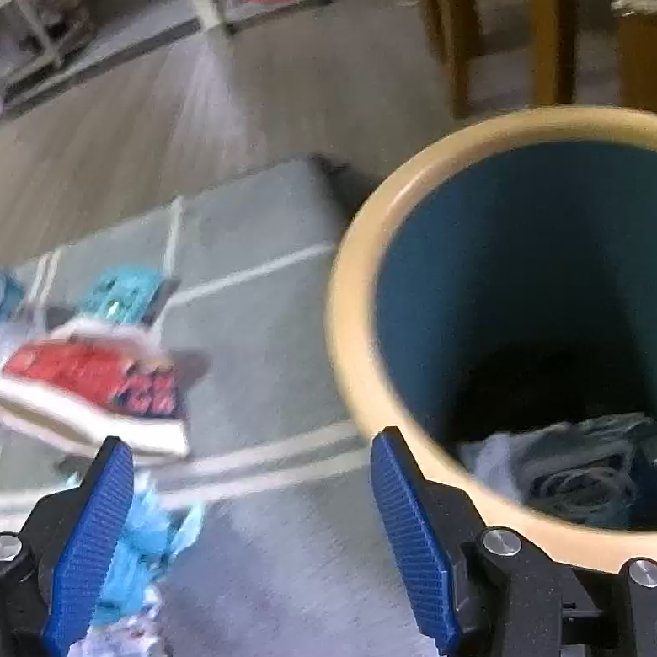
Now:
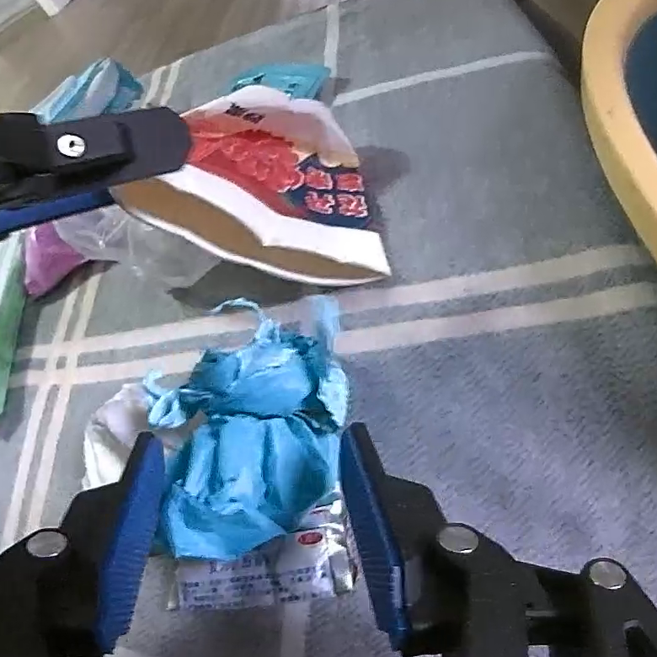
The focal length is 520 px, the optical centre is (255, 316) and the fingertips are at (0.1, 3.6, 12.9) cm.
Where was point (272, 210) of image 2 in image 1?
[101, 414]
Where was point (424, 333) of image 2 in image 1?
[212, 494]
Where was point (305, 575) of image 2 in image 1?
out of view
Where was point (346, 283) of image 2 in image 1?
[157, 462]
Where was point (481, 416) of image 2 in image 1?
[248, 550]
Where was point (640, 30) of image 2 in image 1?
[401, 224]
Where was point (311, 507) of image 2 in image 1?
[137, 612]
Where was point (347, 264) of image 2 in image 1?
[155, 450]
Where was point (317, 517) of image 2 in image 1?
[140, 619]
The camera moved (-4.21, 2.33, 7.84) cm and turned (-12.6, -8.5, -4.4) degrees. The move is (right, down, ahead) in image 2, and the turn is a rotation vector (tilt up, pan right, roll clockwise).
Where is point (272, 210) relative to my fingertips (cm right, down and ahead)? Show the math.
Same point in image 1: (101, 414)
Lens distortion: too large to triangulate
Depth ≈ 17.2 cm
Right of the camera = (x − centre x) × depth ÷ focal length = (272 − 255) × 17.2 ÷ 520 = 0.6 cm
Down from the camera = (y − centre y) × depth ÷ focal length = (210 − 316) × 17.2 ÷ 520 = -3.5 cm
From the fingertips = (right, down, depth) − fingertips = (0.6, -3.5, 17.2) − (0.1, 3.6, 12.9) = (0.5, -7.1, 4.3) cm
Between the fingers? no
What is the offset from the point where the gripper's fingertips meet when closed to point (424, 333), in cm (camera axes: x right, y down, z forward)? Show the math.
Same point in image 1: (212, 494)
Lens distortion: small
Without the rotation = (212, 494) rotated by (12.6, 8.5, 4.4) degrees = (281, 372)
Shift in x = 281 − 424 = -143 px
Pixels from centre = 281 − 255 = 26 px
Depth = (focal length × move right − pixels from centre × move ahead) ÷ shift = (520 × (-4.21) − 26 × 7.84) ÷ (-143) = (-2189.2 − 203.84) ÷ (-143) = -2393.04 ÷ (-143) = 16.7 cm
Right of the camera ≈ 5.6 cm
Down from the camera ≈ 0.6 cm
From the fingertips = (right, down, depth) − fingertips = (5.6, 0.6, 16.7) − (0.1, 3.6, 12.9) = (5.5, -3.0, 3.8) cm
Between the fingers? no
